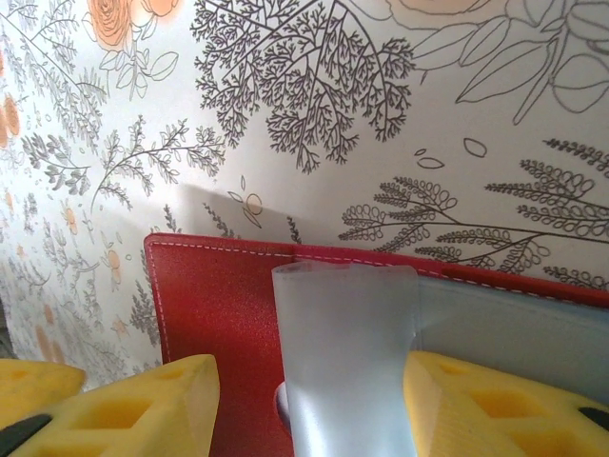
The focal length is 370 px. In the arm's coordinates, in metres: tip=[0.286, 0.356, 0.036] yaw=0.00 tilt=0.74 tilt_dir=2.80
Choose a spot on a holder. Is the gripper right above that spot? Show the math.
Holder: at (214, 305)
Where the gripper would land: (330, 357)
Gap right in the picture ≈ -0.054 m
Gap up in the picture ≈ -0.001 m
Picture right, in the arm's axes = (cos(yaw), sin(yaw)) = (cos(0.00), sin(0.00)) = (1.000, 0.000)
Picture up, in the arm's axes = (-sin(yaw), cos(yaw)) = (0.000, 1.000)
Move = gap right · picture right + gap up · picture up = -0.054 · (1.000, 0.000) + (-0.001) · (0.000, 1.000) = (-0.054, -0.001) m
New position = tip + move = (0.286, 0.356) + (-0.054, -0.001) = (0.232, 0.355) m
Length of the move = √((-0.054)² + (-0.001)²) = 0.054 m
Lined up (within 0.02 m)? 0.054 ≥ 0.02, so no
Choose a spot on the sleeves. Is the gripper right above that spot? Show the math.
Sleeves: at (347, 352)
Where the gripper would land: (330, 357)
Gap right in the picture ≈ 0.004 m
Gap up in the picture ≈ 0.001 m
Picture right, in the arm's axes = (cos(yaw), sin(yaw)) = (cos(0.00), sin(0.00)) = (1.000, 0.000)
Picture up, in the arm's axes = (-sin(yaw), cos(yaw)) = (0.000, 1.000)
Move = gap right · picture right + gap up · picture up = 0.004 · (1.000, 0.000) + 0.001 · (0.000, 1.000) = (0.004, 0.001) m
New position = tip + move = (0.286, 0.356) + (0.004, 0.001) = (0.290, 0.357) m
Length of the move = √(0.004² + 0.001²) = 0.004 m
Lined up (within 0.02 m)? 0.004 < 0.02, so yes
